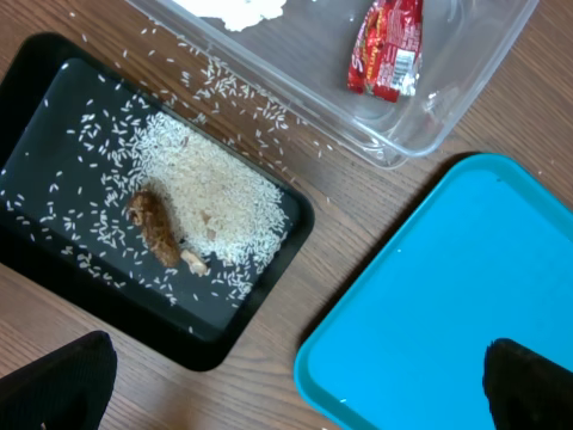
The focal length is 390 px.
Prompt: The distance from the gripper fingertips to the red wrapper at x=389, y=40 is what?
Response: Around 0.296 metres to the red wrapper at x=389, y=40.

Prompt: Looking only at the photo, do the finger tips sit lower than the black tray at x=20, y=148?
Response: Yes.

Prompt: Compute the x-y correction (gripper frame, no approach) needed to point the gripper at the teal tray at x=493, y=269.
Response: Move 0.190 metres right and 0.145 metres down.

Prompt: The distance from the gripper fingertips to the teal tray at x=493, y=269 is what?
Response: Around 0.348 metres to the teal tray at x=493, y=269.

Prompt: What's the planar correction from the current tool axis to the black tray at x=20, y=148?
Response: Move 0.250 metres left and 0.023 metres down.

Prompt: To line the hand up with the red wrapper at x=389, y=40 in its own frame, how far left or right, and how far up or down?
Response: You'd move 0.071 metres right and 0.063 metres up.

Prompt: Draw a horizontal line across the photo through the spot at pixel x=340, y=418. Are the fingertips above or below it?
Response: The fingertips appear above the spot at pixel x=340, y=418 in the photo.

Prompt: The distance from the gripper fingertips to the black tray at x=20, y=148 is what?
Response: Around 0.361 metres to the black tray at x=20, y=148.

